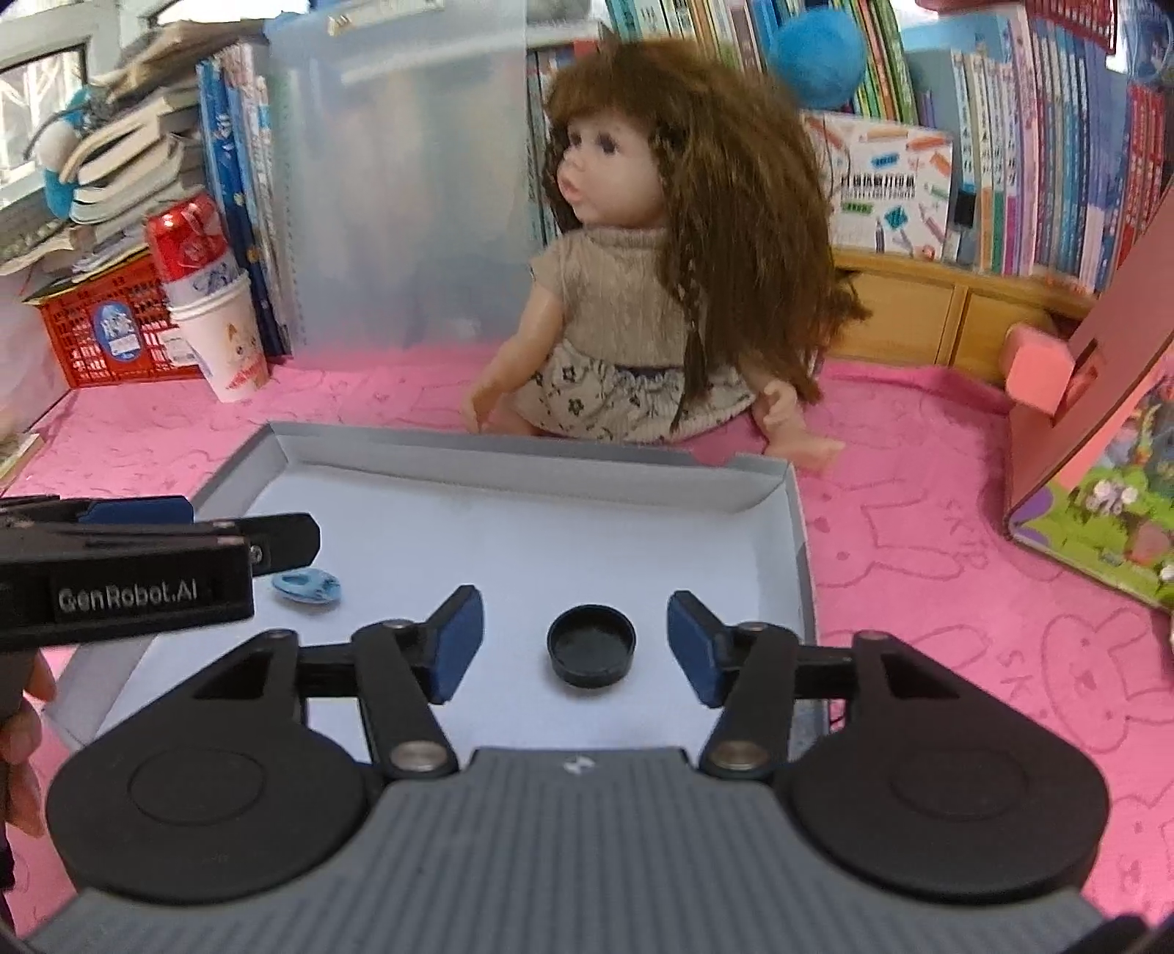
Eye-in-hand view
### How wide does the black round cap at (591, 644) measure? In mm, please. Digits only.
34

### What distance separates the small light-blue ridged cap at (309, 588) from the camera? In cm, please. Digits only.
22.3

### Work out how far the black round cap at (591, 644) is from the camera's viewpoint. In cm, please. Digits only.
20.7

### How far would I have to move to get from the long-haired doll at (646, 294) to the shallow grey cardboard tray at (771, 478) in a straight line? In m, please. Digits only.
0.118

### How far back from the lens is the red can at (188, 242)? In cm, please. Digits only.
30.9

